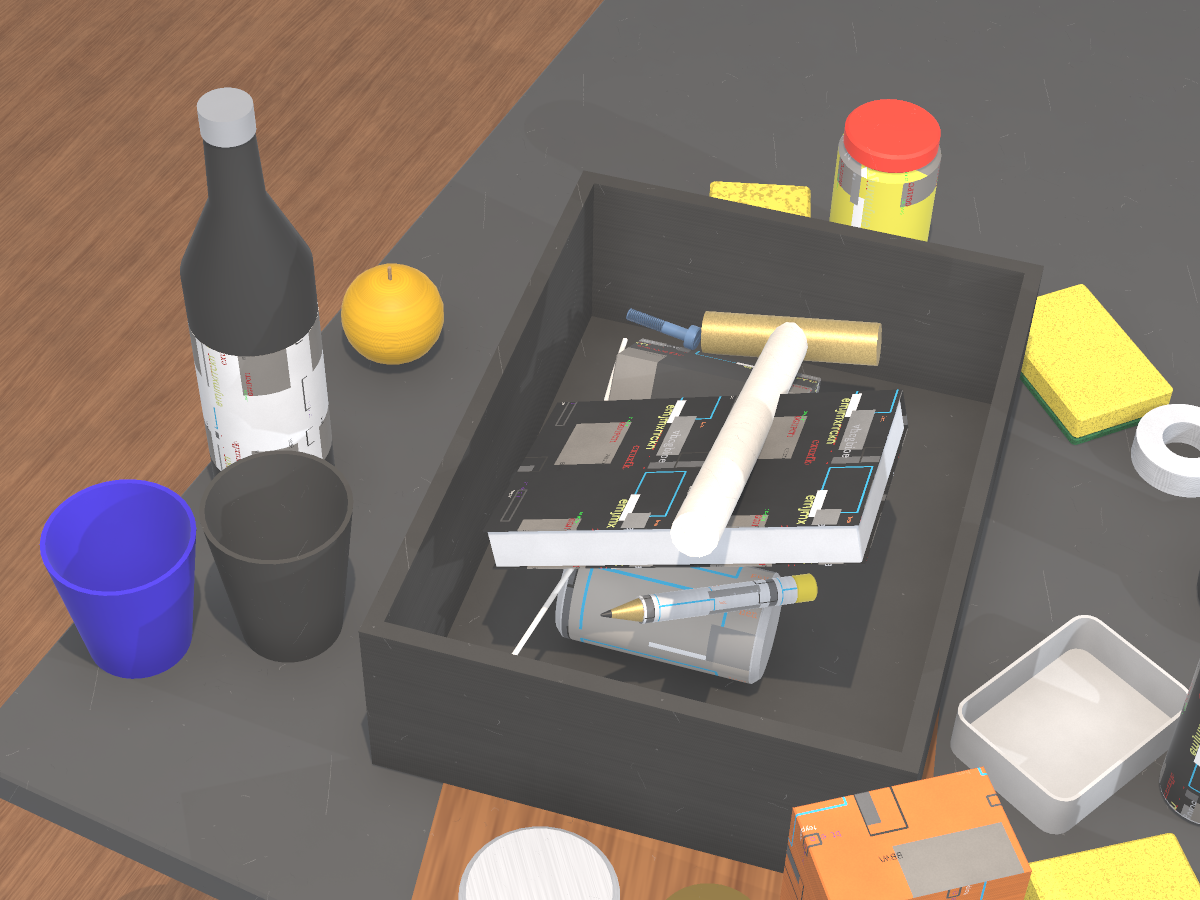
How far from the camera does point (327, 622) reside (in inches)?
50.45

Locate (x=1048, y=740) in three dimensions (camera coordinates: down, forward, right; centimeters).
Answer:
(16.7, 126.3, 25.8)

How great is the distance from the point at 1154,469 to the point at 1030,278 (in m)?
0.15

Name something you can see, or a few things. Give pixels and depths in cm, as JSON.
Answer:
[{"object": "hammer", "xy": [758, 405], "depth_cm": 123.6}, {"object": "cup", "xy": [120, 556], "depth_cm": 130.1}]

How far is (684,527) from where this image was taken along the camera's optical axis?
1.10 meters

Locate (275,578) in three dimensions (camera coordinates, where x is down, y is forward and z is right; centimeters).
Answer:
(7.2, 122.3, -18.1)

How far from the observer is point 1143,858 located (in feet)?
3.84

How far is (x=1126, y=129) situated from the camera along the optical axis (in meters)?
1.66

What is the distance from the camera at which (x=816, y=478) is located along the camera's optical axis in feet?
3.87

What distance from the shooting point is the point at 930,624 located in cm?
131.8

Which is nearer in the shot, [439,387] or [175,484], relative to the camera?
[439,387]

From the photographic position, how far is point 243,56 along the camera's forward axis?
293.9 centimetres

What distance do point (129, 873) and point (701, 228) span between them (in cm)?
98.8

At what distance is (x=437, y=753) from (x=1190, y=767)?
0.41 metres

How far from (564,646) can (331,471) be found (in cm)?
17.4

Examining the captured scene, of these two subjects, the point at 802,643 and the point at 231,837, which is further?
the point at 802,643

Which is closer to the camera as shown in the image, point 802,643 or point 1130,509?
point 802,643

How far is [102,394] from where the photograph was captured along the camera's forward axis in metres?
2.50
